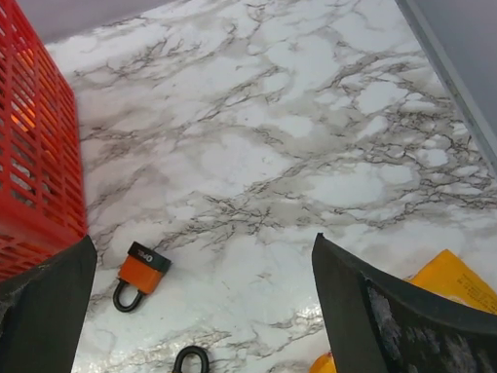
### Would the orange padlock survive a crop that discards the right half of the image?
yes

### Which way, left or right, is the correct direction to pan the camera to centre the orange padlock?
left

